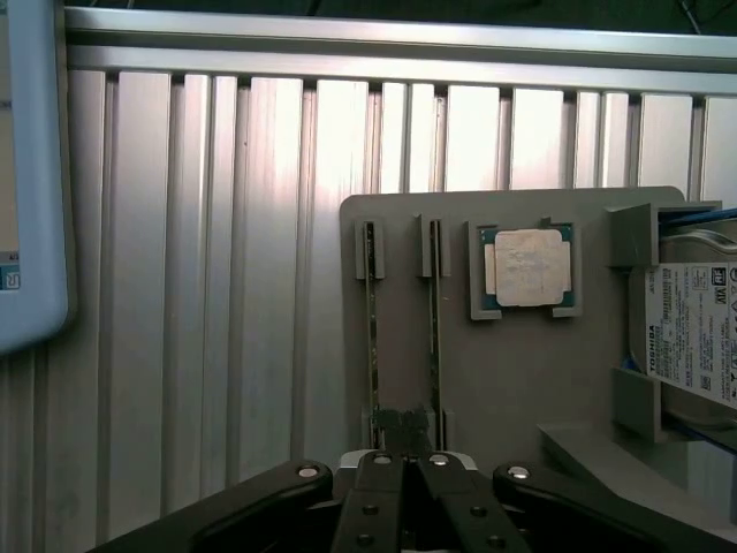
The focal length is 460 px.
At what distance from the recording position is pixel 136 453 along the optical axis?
0.905 feet

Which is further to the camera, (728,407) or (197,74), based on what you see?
(197,74)

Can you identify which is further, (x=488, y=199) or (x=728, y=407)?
(x=488, y=199)

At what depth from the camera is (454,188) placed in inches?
10.84

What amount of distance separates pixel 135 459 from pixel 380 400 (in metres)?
0.155

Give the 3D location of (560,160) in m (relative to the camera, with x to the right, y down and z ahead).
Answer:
(0.118, -0.075, 0.277)

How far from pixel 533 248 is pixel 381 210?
0.090 metres

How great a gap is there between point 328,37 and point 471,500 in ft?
0.881

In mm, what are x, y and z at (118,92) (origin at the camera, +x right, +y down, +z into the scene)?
(-153, -116, 276)

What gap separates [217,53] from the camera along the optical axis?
27.3cm

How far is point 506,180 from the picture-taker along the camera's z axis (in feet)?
0.908

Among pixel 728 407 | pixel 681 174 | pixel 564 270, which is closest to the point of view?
pixel 728 407

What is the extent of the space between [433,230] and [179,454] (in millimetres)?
204

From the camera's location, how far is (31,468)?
0.904 ft

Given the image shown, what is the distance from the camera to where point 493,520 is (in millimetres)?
82

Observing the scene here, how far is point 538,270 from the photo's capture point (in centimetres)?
25.6

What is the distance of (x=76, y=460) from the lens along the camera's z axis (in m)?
0.275

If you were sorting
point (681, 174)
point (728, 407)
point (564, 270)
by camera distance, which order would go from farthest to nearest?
point (681, 174) > point (564, 270) > point (728, 407)

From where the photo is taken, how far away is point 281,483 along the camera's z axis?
0.318ft

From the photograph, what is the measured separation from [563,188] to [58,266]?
0.294 metres

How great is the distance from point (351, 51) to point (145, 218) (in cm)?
16.2

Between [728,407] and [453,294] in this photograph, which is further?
[453,294]

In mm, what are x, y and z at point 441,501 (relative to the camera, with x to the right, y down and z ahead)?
(15, 44, 90)
